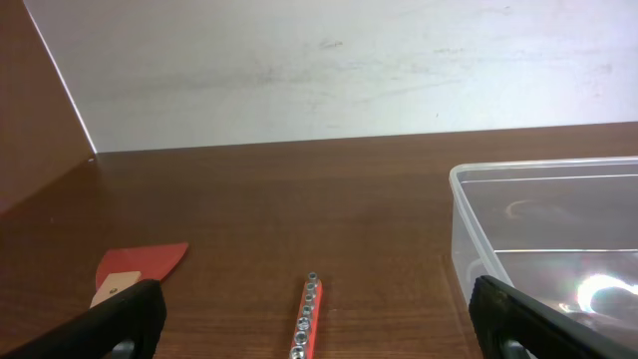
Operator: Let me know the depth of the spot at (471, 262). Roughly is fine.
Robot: About 9 inches from the camera.
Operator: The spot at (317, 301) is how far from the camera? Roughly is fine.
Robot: That's 11 inches.
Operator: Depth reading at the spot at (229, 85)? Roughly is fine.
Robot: Depth: 24 inches.
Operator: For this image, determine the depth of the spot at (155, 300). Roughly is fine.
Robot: Around 4 inches.
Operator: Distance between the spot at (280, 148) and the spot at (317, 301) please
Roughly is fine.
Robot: Roughly 15 inches.
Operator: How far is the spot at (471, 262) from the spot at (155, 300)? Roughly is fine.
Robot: 9 inches
